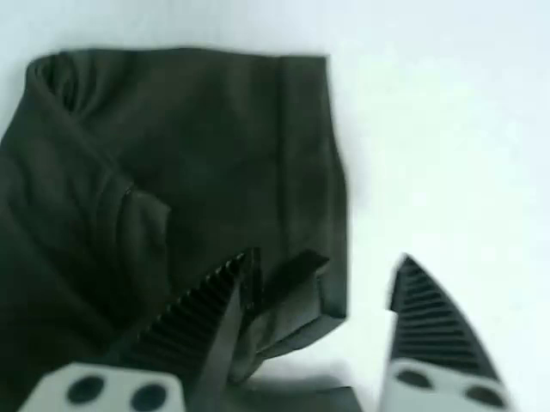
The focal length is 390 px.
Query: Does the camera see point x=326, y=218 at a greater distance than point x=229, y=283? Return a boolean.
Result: true
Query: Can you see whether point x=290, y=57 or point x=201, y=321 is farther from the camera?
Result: point x=290, y=57
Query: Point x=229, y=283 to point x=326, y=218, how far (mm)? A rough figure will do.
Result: 46 mm
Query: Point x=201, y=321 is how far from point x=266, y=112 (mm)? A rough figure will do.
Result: 78 mm
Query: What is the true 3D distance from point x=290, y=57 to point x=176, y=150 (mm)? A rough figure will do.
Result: 53 mm
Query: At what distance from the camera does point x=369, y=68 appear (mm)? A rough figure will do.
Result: 146 mm
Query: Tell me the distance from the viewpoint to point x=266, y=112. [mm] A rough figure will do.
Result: 140 mm
